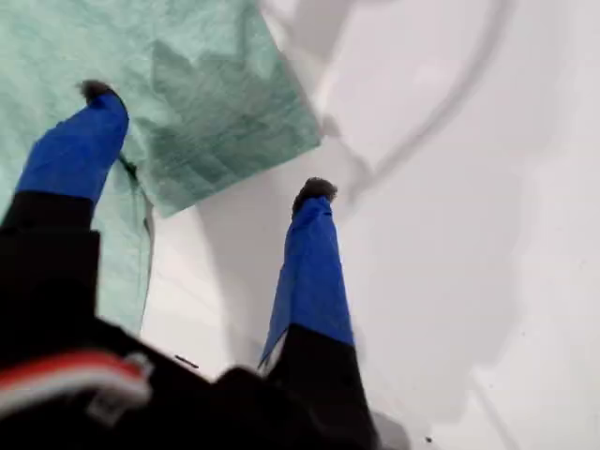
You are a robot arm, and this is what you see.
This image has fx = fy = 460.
The photo places the point at <172, 287> at a depth of 10 inches.
The photo places the point at <419, 128> at a depth of 7 inches.
The photo places the point at <493, 182> at a depth of 7 inches.
The photo places the point at <264, 293> at a depth of 9 inches.
The photo places the point at <536, 358> at a depth of 9 inches.
The photo places the point at <214, 369> at a depth of 11 inches.
